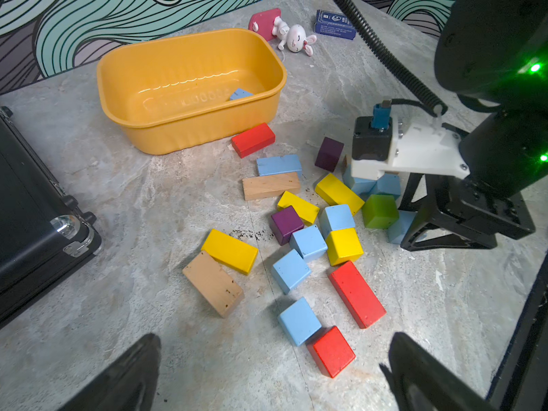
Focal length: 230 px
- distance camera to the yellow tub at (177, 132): 11.9 inches.
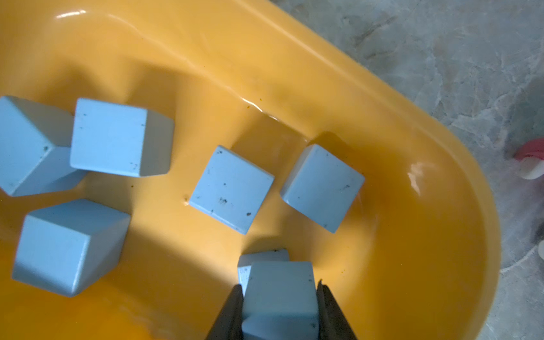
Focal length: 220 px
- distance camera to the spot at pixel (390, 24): 5.2 inches.
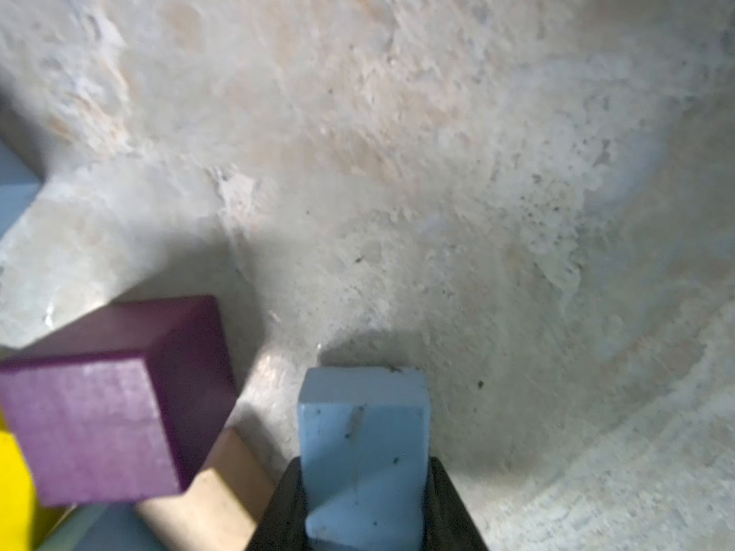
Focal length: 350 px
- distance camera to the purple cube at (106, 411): 2.4 inches.
